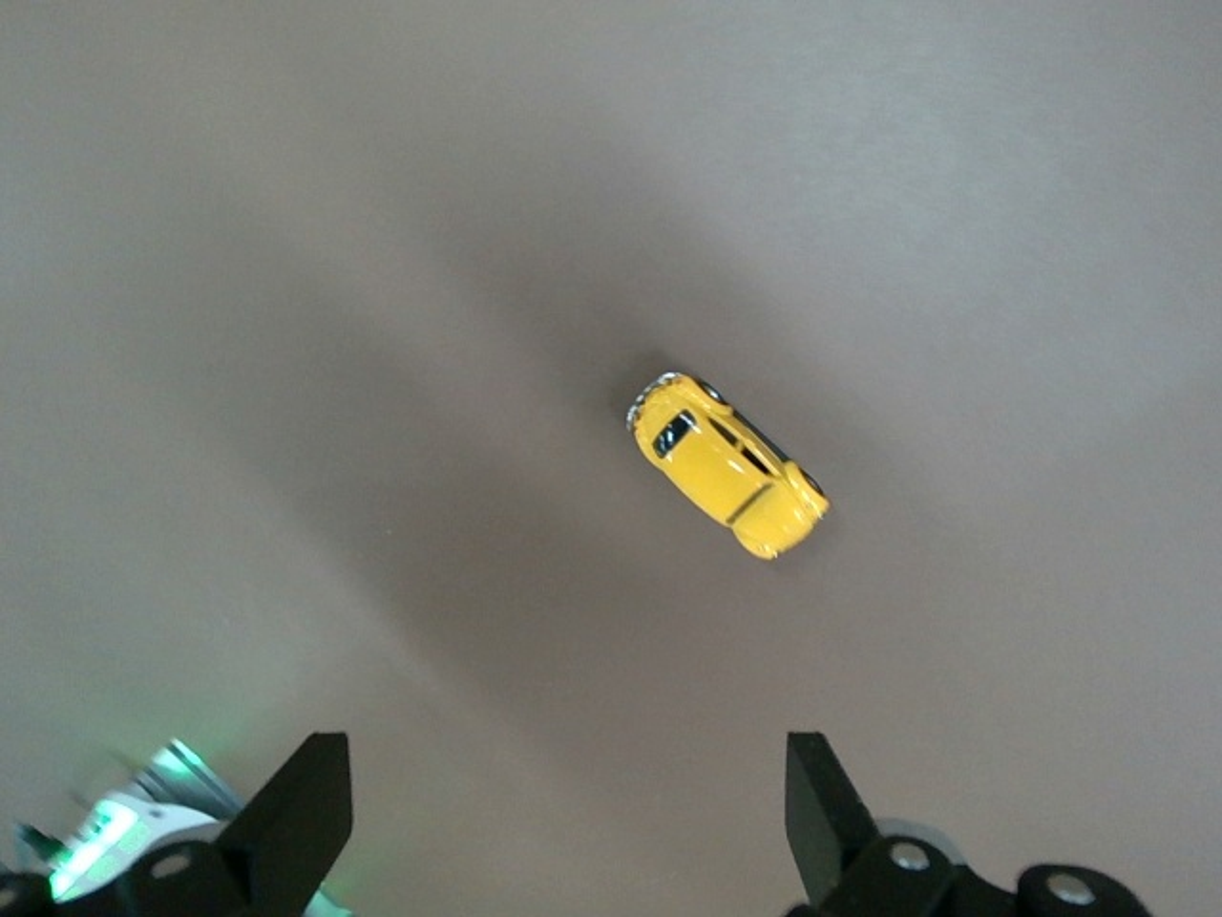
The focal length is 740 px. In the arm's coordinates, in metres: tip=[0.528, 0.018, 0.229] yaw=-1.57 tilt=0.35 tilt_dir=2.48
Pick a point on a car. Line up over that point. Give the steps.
Car: pixel (732, 467)
Where the gripper would land: (687, 448)
Gap right in the picture ≈ 0.021 m
Gap up in the picture ≈ -0.008 m
Picture right, in the arm's axes = (cos(yaw), sin(yaw)) = (cos(-1.57), sin(-1.57)) = (0.001, -1.000)
Picture up, in the arm's axes = (-sin(yaw), cos(yaw)) = (1.000, 0.001)
Move = gap right · picture right + gap up · picture up = 0.021 · (0.001, -1.000) + (-0.008) · (1.000, 0.001) = (-0.008, -0.021) m
Goal = tip + move = (0.528, 0.018) + (-0.008, -0.021) = (0.520, -0.003) m
Length of the move = √((-0.008)² + (-0.021)²) = 0.022 m
Lined up before moving (within 0.02 m)? 0.022 ≥ 0.02, so no
